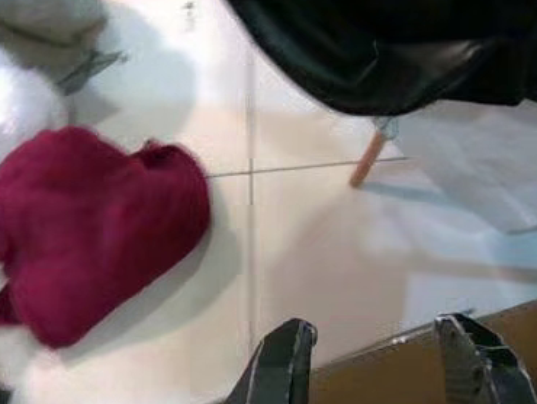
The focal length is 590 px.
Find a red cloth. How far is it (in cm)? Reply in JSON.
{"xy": [83, 220], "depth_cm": 81.8}
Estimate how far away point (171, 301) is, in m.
0.916
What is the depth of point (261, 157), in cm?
104.3
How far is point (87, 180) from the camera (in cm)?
82.2
